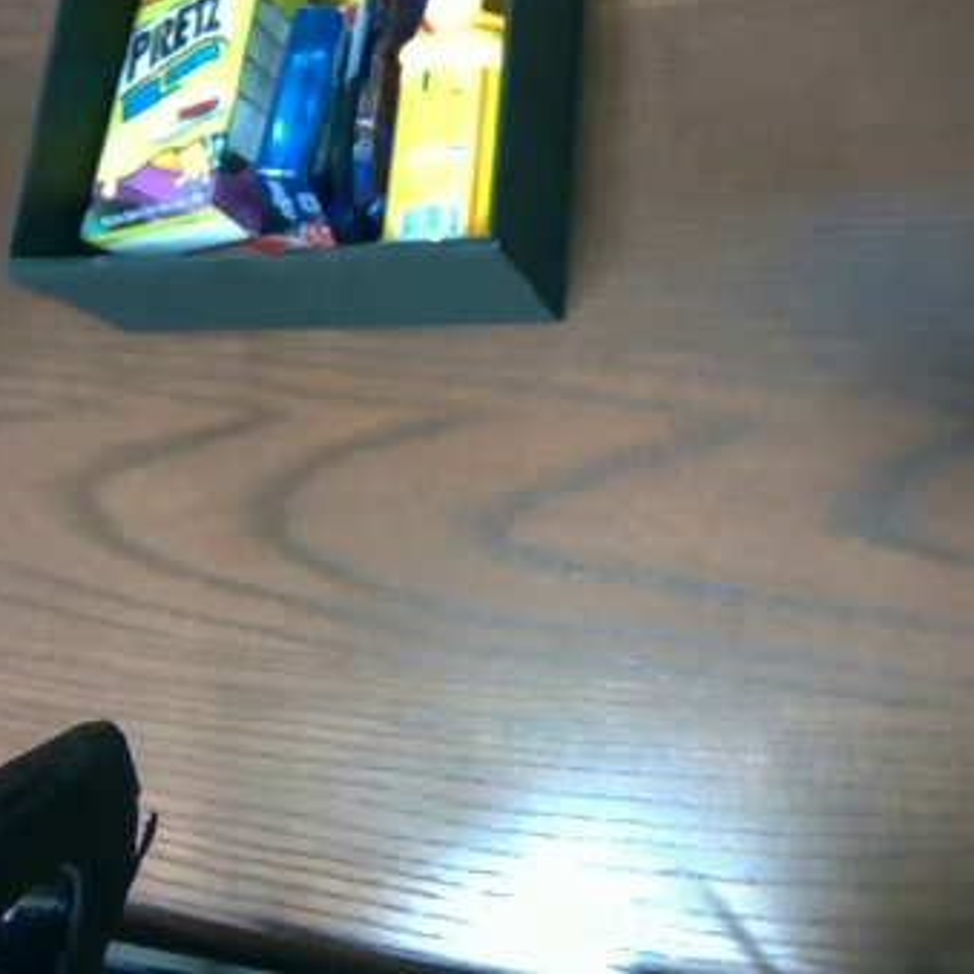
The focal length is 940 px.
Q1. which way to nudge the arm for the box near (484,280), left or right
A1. left

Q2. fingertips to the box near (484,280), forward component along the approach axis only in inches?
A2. 10.3 inches

